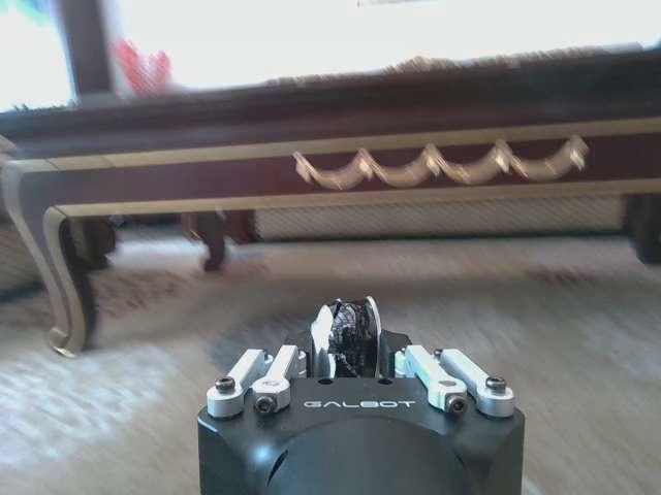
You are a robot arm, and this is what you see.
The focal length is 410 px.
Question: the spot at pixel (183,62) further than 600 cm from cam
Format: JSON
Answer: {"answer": false}

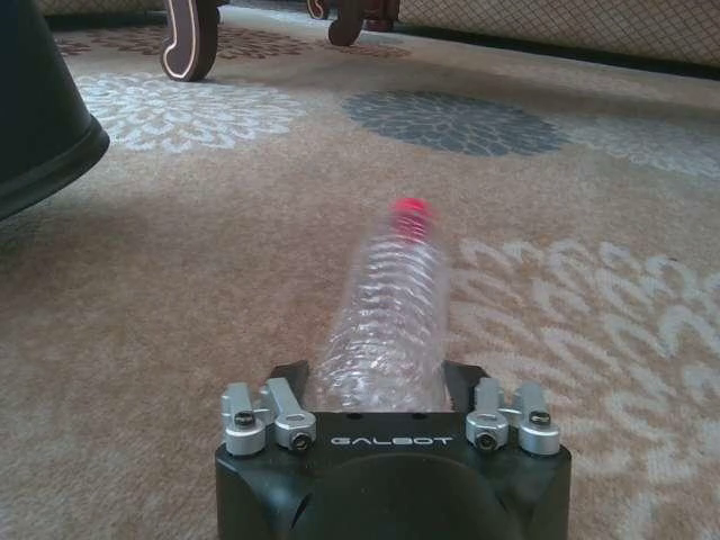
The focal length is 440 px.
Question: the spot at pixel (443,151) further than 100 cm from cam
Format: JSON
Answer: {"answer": false}

